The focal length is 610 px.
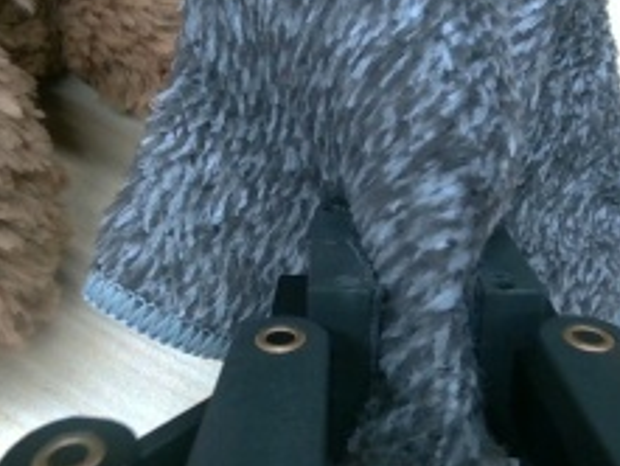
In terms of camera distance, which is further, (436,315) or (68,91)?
(68,91)

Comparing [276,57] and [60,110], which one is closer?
[276,57]

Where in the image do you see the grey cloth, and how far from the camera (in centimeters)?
(413, 119), 8.2 centimeters

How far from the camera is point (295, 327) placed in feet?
0.243

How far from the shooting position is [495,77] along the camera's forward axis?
0.267 feet

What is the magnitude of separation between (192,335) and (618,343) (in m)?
0.069

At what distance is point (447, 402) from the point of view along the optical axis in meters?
0.076

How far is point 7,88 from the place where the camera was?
12.4 cm

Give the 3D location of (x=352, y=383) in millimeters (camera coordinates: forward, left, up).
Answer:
(78, -5, -19)

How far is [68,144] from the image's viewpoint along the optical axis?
0.599ft

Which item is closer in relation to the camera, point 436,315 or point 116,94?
point 436,315

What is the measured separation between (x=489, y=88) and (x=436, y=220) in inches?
0.76

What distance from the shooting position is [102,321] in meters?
0.166

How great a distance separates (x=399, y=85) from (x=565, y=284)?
0.062 meters

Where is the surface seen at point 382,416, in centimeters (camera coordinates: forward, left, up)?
(7.9, -0.9, -2.3)

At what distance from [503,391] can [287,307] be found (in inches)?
1.25

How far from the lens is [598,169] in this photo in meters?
0.122

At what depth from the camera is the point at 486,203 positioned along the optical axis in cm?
8.2
